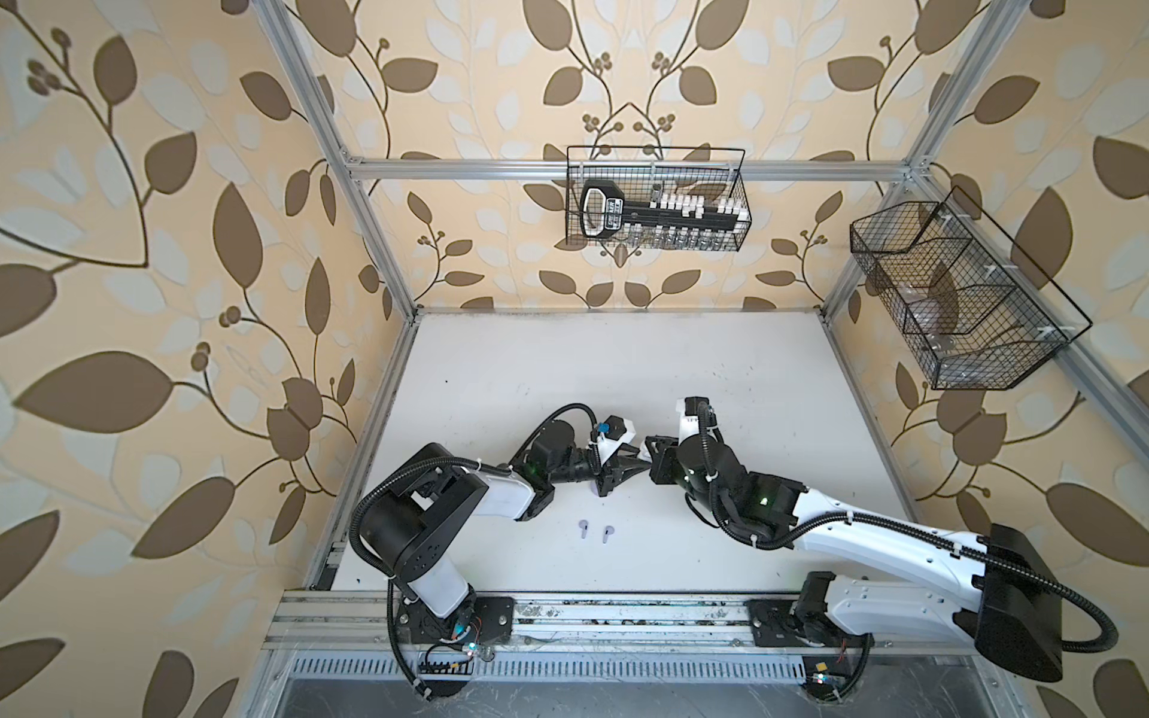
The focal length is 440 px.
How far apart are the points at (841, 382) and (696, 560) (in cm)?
58.8
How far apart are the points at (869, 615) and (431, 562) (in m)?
0.557
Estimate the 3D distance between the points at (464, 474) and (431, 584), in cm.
16.2
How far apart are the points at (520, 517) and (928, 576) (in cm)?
50.4
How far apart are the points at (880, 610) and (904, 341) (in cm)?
43.0
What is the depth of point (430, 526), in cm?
46.6
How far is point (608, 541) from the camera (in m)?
0.842
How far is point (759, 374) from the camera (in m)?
1.095
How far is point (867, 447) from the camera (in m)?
0.969
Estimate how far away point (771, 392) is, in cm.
106.0
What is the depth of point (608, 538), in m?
0.847
